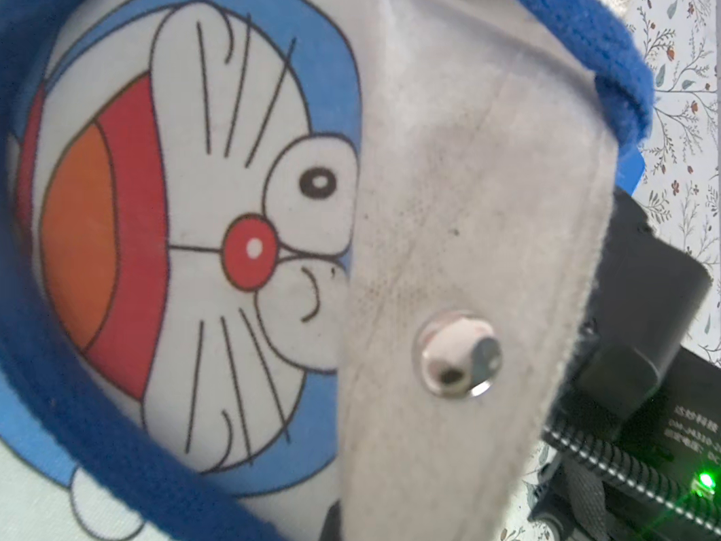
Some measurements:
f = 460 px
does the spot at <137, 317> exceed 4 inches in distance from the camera yep
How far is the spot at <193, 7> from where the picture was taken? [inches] 5.0 inches
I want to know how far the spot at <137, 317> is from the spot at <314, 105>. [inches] 2.9 inches
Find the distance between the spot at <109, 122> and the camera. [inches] 5.1 inches
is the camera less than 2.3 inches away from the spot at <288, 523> nope
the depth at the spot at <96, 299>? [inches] 5.1 inches
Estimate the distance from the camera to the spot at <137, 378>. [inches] 5.0 inches
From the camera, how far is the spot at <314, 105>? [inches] 4.6 inches
